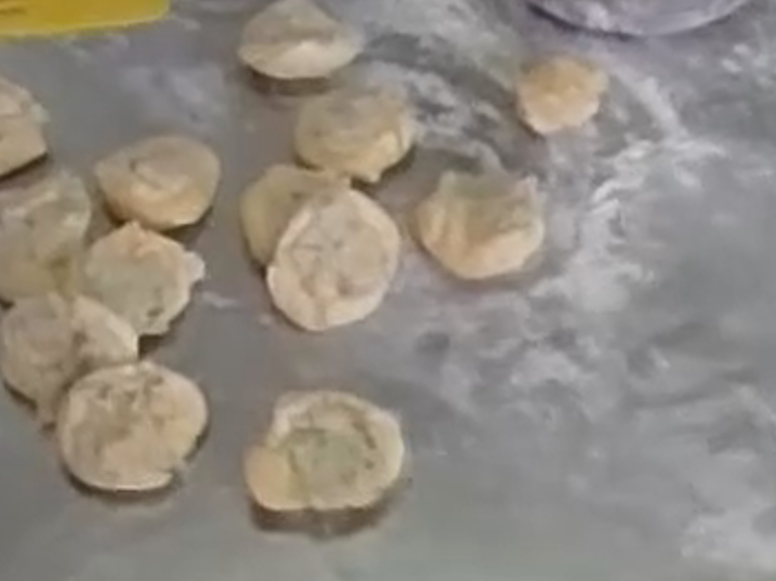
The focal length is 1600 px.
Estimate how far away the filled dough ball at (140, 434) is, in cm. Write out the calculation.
Opposite edges: (54, 424), (207, 423)
Real span ≈ 5.9 cm
Apparent span = √((207 − 54)² + (424 − 423)²) = 153 px
Distance from the camera = focal length × real span ÷ apparent span = 1600 × 5.9 ÷ 153 = 61.7 cm
